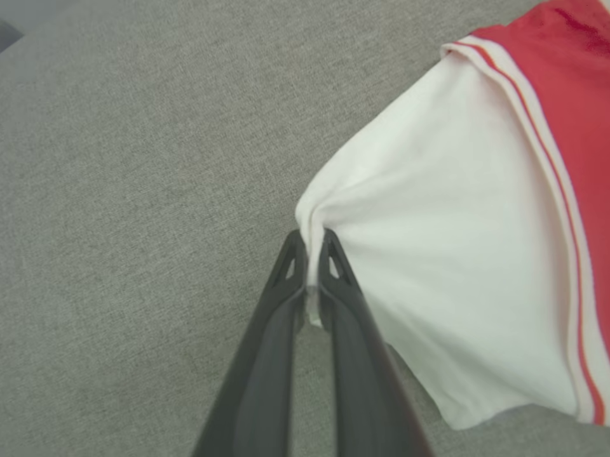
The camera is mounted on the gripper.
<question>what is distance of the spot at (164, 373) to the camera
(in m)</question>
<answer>around 0.149 m</answer>
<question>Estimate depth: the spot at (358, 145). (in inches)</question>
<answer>around 5.4 in</answer>
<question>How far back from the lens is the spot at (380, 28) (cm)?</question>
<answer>around 15.4 cm</answer>
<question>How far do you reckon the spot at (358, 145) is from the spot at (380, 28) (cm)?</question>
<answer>around 6.9 cm</answer>
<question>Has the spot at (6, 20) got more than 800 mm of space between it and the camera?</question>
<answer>no</answer>
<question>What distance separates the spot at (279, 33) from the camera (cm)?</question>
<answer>around 16.1 cm</answer>
